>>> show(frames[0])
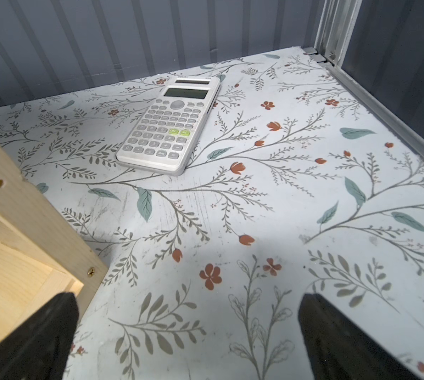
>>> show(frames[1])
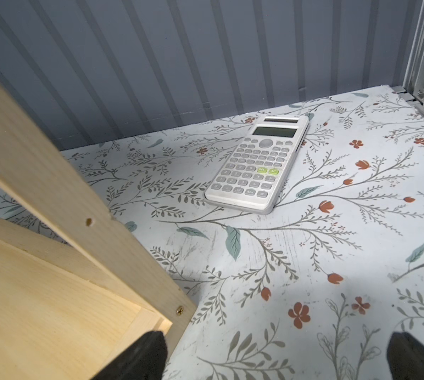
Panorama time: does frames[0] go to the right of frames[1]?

Yes

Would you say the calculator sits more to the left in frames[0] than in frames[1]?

Yes

